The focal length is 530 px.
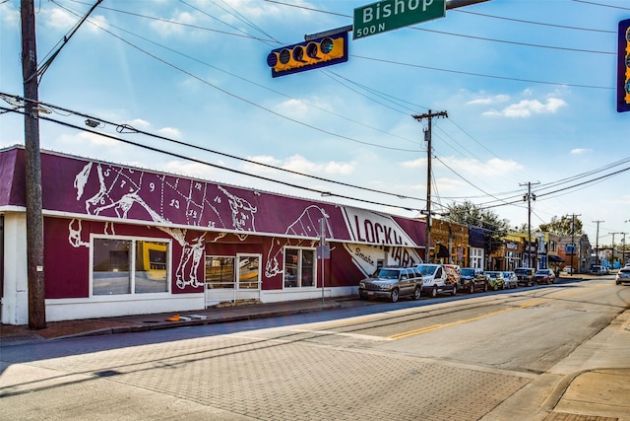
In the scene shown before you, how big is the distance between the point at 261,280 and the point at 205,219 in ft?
15.6

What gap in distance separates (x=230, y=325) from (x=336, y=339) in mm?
4641

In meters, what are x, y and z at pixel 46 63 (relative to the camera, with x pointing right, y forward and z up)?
(-7.15, 14.22, 3.91)

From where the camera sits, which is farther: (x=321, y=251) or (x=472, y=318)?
(x=321, y=251)

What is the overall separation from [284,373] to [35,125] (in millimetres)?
9975

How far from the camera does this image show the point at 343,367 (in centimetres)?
990

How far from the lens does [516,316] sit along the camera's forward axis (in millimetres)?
19844

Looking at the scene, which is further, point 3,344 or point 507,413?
point 3,344

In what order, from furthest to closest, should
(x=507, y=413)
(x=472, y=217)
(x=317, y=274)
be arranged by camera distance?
(x=472, y=217) → (x=317, y=274) → (x=507, y=413)

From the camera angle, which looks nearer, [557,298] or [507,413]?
[507,413]

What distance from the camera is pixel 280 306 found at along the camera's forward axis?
74.4ft

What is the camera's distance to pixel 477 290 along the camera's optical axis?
1511 inches

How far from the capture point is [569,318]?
1991 cm

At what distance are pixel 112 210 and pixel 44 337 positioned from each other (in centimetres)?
503

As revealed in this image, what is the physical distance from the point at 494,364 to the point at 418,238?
28294 millimetres

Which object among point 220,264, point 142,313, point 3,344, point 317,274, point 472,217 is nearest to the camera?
point 3,344

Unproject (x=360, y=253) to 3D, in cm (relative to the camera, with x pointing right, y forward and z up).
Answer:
(273, 3183, -259)

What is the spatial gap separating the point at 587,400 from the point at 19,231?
1487cm

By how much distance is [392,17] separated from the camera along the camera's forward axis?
7.86 meters

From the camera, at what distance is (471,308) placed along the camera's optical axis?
23172mm

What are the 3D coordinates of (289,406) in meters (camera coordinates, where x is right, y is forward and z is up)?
(-0.34, 7.18, -2.64)

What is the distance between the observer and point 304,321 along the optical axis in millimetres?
17672

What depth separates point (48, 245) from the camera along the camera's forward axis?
1587 cm
